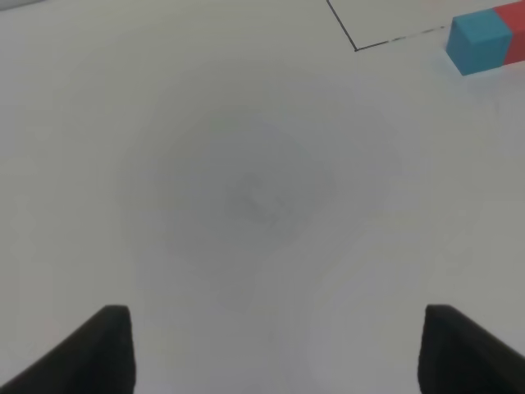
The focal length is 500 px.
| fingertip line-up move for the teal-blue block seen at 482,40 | 0.179 m to the right, then 0.034 m up. |
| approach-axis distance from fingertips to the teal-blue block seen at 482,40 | 0.337 m. |
